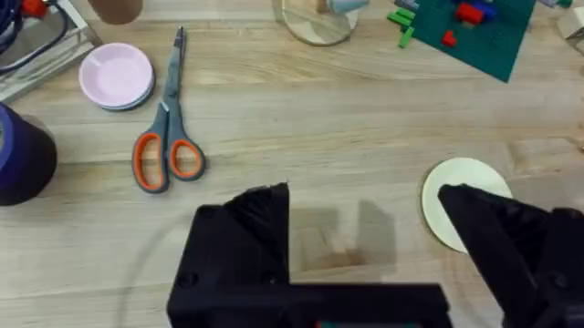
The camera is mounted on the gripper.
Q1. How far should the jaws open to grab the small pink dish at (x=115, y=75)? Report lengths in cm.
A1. 8.4 cm.

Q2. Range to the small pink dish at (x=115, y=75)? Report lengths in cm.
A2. 39.0 cm.

